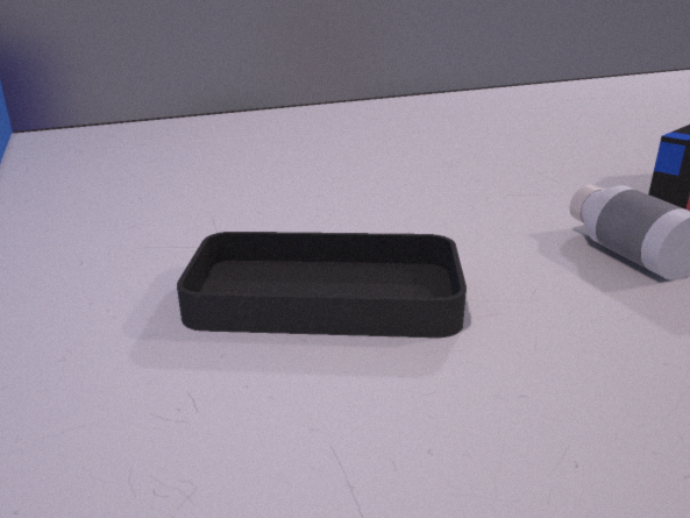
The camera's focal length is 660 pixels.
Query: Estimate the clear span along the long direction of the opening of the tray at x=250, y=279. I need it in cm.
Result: 17.5
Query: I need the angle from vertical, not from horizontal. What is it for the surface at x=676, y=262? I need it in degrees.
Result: 0
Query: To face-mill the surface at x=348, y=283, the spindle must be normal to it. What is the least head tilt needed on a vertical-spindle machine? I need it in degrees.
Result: 0
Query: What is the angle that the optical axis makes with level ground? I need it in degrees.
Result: 25
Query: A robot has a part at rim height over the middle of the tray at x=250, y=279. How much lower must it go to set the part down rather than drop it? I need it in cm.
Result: 2.2
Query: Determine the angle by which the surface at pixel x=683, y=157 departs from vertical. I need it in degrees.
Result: 0
